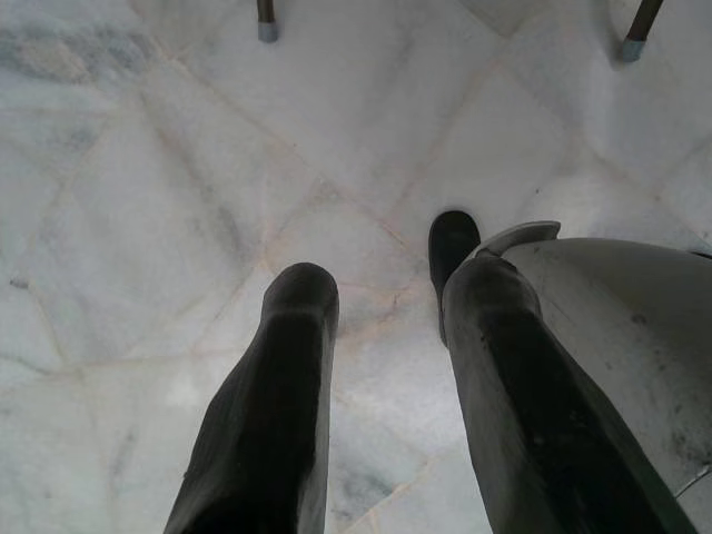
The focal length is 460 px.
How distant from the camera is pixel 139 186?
0.624 metres

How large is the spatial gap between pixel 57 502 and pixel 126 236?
441 millimetres

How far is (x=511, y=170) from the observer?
0.567 m

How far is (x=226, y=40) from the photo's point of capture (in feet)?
1.964

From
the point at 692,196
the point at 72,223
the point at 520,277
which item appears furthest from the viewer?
the point at 72,223

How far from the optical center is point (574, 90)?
0.561 metres

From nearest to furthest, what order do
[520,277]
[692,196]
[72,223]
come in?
[520,277], [692,196], [72,223]

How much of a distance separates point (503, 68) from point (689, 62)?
22.2 cm

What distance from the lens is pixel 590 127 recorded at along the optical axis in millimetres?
556

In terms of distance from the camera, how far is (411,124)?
22.53 inches

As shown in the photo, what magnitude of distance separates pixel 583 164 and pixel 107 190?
0.636 meters

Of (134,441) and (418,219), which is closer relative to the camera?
(418,219)

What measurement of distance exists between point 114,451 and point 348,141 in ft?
1.882

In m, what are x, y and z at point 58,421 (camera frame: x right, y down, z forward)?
(-0.458, 0.238, 0.688)

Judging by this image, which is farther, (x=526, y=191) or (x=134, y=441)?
(x=134, y=441)

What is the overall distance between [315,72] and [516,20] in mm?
261

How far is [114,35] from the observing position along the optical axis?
0.616m

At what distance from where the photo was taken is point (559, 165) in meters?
0.562

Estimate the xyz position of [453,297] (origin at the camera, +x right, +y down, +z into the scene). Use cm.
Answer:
(2.0, 0.7, 9.6)

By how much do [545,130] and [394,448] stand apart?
0.462m

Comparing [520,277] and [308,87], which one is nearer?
[520,277]

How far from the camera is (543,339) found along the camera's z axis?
70 millimetres

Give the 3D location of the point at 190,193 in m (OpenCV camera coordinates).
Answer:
(-0.227, -0.098, 0.615)
